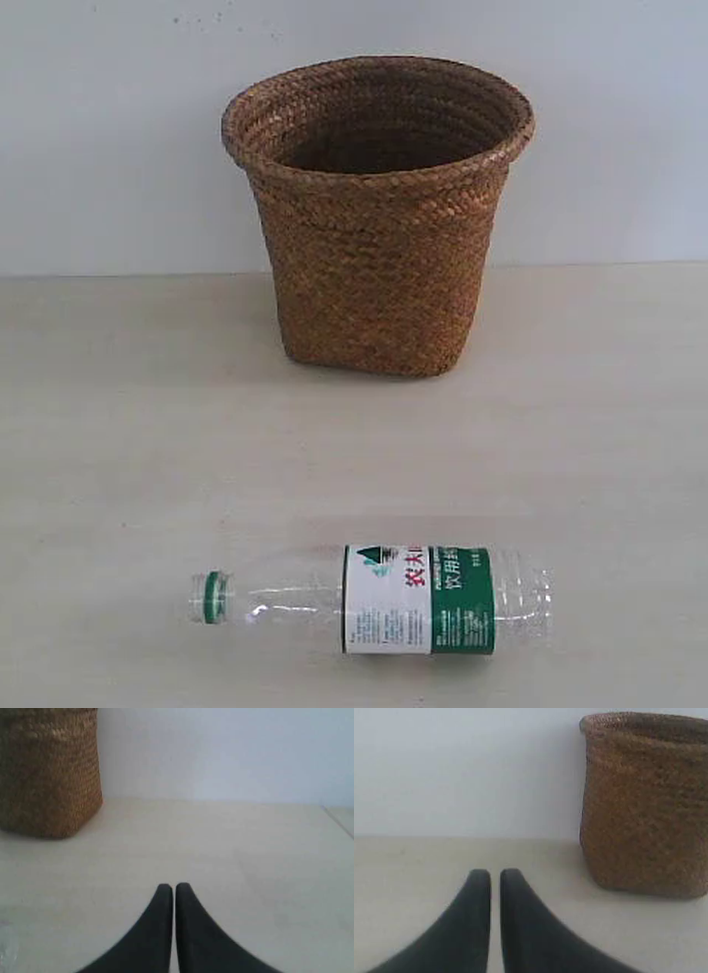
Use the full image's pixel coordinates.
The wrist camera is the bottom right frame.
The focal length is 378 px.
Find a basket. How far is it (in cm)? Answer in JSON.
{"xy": [656, 802], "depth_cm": 48.8}
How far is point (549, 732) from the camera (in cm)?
64.7
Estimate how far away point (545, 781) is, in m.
0.679
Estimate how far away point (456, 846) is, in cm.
67.7
